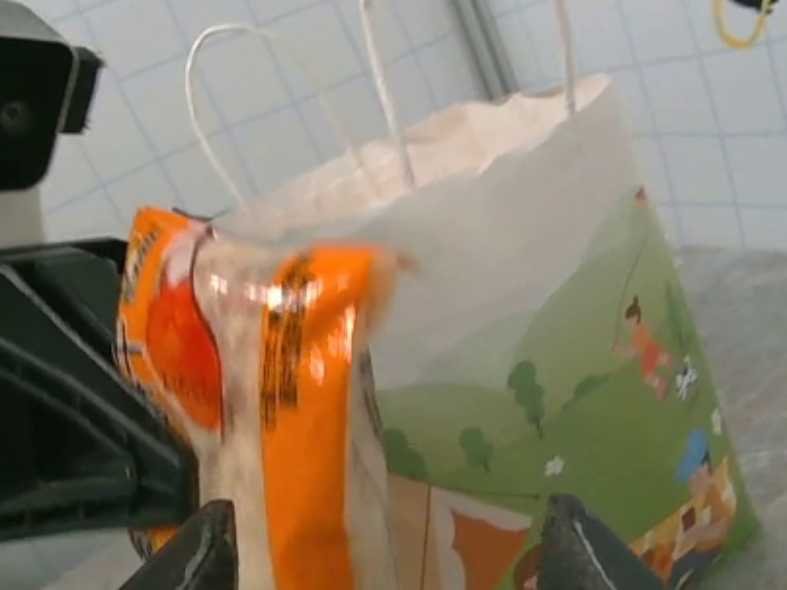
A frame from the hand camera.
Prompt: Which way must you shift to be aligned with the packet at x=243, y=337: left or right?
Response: left

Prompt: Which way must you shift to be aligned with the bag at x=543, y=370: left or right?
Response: right

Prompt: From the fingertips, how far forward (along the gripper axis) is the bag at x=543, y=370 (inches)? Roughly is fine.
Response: approx. 8 inches

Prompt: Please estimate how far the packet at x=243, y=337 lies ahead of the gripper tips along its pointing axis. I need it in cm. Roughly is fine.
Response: approx. 4 centimetres

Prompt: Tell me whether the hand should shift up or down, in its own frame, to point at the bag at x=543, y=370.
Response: down

